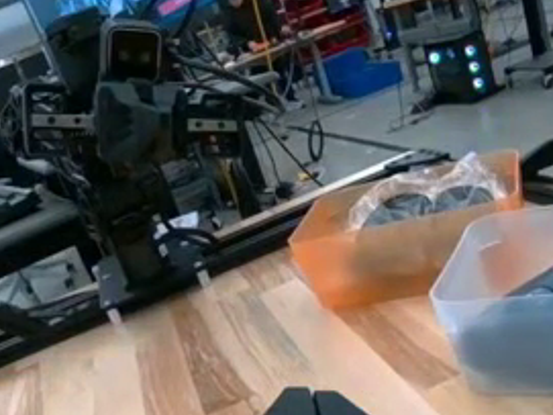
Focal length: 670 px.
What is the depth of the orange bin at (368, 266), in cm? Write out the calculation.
Physical size ≈ 18.0 cm
Edge pixels: (296, 263), (520, 207)
Size in pixels = √((520 − 296)² + (263 − 207)²) = 231 px
Distance = focal length × physical size ÷ size in pixels = 670 × 18.0 ÷ 231 = 52.2 cm
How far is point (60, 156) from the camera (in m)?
0.571
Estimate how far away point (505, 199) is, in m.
0.509
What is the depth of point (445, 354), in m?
0.451
